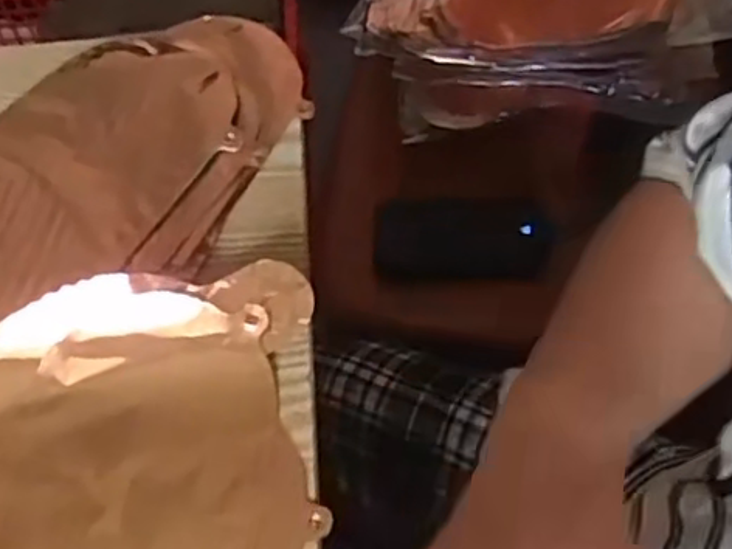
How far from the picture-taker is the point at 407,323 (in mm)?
830

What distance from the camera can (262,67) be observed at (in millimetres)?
534

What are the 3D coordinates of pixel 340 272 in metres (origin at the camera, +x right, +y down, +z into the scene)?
(-0.023, -0.003, 0.840)

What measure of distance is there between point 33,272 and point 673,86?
1.985 feet

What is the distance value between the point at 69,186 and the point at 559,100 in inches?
19.46

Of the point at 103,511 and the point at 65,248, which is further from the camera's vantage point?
the point at 65,248

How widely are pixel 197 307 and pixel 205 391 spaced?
3.9cm

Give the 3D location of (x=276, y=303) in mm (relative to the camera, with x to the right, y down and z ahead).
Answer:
(-42, 13, 430)

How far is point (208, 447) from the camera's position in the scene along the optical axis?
16.07 inches

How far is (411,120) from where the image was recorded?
862 millimetres

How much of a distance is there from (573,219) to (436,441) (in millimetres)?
304

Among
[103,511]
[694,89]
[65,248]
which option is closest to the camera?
[103,511]

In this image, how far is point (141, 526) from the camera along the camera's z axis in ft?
1.292

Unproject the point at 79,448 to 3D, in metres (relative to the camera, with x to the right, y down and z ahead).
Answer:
(-0.125, 0.076, 0.409)

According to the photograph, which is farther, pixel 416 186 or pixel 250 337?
pixel 416 186

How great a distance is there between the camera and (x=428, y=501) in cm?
61.3

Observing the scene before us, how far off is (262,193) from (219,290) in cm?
7.0

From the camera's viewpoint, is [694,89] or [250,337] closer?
[250,337]

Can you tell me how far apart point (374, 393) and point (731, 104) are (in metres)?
0.356

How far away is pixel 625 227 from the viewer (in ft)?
1.330

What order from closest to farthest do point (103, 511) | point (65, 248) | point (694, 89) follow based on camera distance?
point (103, 511)
point (65, 248)
point (694, 89)

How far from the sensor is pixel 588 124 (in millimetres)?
834

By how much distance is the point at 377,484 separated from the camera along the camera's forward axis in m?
0.639
